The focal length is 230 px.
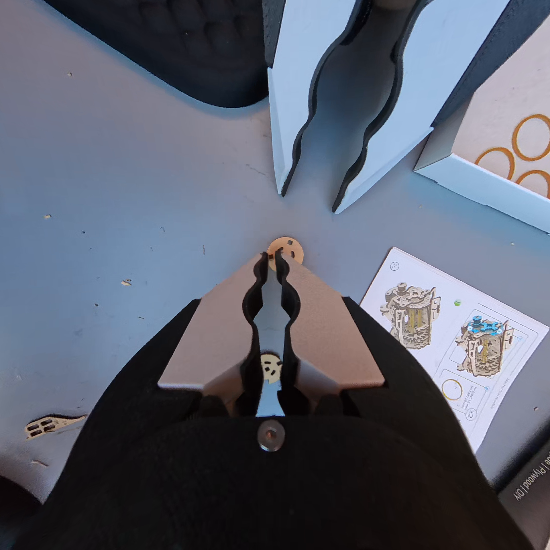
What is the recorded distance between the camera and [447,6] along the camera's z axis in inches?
3.04

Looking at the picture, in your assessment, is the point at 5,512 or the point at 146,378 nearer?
the point at 146,378

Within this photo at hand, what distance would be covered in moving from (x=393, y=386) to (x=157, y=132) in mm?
184

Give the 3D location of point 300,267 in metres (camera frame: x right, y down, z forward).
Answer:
(0.013, -0.004, 0.117)

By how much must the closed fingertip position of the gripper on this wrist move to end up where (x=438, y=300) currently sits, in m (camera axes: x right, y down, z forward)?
(0.123, 0.032, 0.019)

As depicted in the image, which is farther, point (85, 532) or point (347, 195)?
point (347, 195)

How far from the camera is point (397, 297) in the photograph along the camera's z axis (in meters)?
0.171

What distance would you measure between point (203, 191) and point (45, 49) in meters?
0.121

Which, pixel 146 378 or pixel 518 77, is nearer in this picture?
pixel 146 378

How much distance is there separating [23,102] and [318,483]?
0.795ft

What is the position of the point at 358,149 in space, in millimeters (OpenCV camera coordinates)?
(56, -84, 154)

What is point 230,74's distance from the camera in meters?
0.130

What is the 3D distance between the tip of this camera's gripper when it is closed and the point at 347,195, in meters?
0.058

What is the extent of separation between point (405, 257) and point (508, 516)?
0.476 ft

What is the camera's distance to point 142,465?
46 millimetres

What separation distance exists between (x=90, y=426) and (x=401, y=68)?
154 millimetres

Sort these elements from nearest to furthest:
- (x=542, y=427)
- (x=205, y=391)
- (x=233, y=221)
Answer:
(x=205, y=391)
(x=233, y=221)
(x=542, y=427)

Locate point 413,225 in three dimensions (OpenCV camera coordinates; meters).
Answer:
(0.098, -0.035, 0.163)

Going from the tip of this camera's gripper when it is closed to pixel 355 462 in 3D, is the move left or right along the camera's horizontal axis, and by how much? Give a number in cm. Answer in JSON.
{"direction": "right", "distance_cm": 1.8}

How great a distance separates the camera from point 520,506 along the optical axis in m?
0.179

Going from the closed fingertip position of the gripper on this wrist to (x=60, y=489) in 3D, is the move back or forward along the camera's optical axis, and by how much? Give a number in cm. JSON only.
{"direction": "back", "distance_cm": 10.7}

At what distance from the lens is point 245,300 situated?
0.311 ft

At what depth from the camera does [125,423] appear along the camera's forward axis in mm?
56

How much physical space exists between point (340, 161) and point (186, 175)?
103 mm

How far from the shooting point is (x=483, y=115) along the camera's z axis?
151 millimetres

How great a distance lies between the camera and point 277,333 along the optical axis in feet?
0.572

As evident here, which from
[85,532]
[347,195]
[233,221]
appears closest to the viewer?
[85,532]
